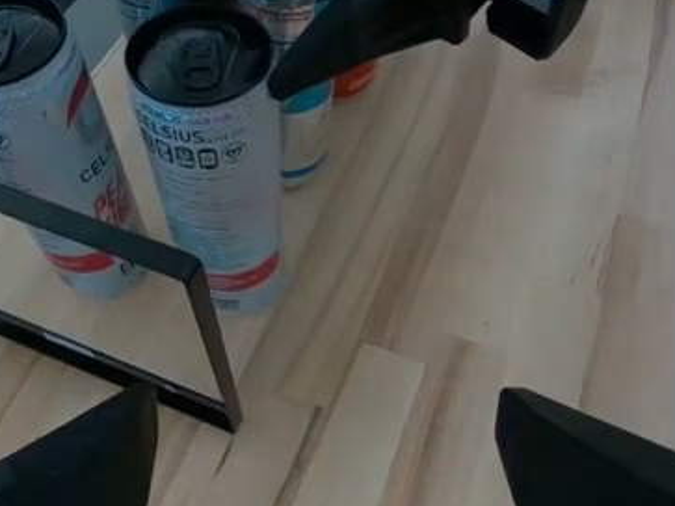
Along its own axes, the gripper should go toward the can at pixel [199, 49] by forty-four millimetres to the left and seventy-three millimetres up.
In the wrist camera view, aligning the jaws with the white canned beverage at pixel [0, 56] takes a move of one hundred sixteen millimetres to the left and seventy millimetres up.
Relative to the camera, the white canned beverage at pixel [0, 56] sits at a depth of two hundred nineteen millimetres.
